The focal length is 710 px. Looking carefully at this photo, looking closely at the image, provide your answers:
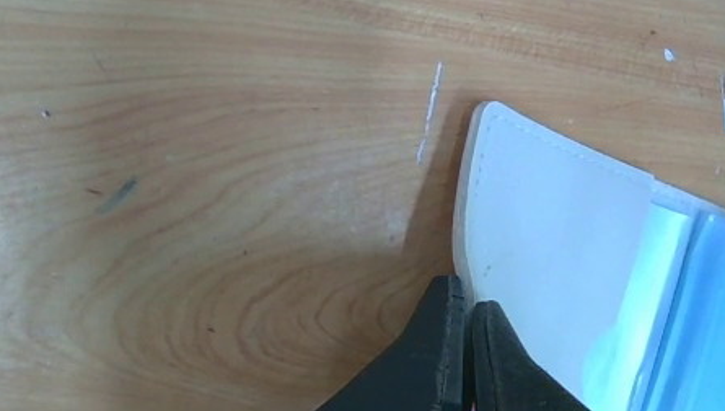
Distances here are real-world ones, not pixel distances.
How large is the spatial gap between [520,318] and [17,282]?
0.341 ft

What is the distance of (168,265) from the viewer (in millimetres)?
141

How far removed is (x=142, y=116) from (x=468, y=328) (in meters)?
0.071

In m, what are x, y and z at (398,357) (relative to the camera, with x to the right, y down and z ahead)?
(0.006, 0.023, 0.106)

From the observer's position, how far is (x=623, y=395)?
0.181 metres

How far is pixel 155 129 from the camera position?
13.8cm

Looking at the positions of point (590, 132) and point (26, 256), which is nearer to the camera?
point (26, 256)

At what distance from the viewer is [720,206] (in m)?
0.188

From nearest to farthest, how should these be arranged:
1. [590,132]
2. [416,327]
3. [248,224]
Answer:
[416,327], [248,224], [590,132]

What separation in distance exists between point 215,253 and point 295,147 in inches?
1.03

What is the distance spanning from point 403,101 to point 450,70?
1.3 cm

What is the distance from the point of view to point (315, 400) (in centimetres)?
15.4

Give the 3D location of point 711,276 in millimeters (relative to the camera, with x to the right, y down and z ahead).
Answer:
(99, 20, 187)

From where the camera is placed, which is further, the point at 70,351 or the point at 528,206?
the point at 528,206

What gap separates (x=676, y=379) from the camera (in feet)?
0.610

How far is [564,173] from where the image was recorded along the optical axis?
0.548 feet

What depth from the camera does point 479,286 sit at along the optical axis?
160mm

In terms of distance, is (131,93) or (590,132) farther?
(590,132)

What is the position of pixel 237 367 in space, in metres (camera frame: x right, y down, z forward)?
(-0.025, 0.033, 0.147)

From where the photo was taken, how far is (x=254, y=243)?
0.146 m

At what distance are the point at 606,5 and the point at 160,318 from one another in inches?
4.90

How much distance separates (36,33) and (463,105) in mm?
83

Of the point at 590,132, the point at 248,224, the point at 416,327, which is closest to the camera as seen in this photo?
the point at 416,327
